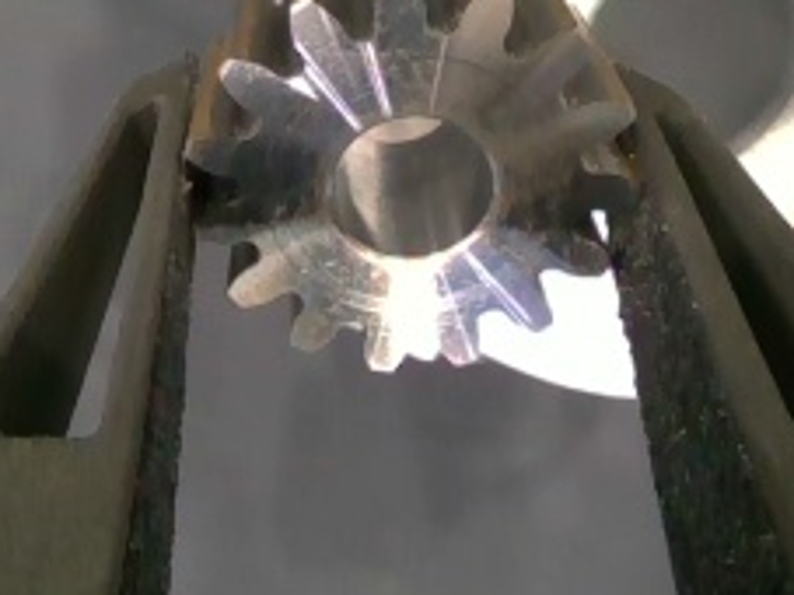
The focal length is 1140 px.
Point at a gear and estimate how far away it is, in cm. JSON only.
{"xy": [407, 166], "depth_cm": 11.1}
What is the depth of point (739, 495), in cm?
7.9
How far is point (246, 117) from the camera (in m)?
0.107
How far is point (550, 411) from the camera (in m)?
0.241
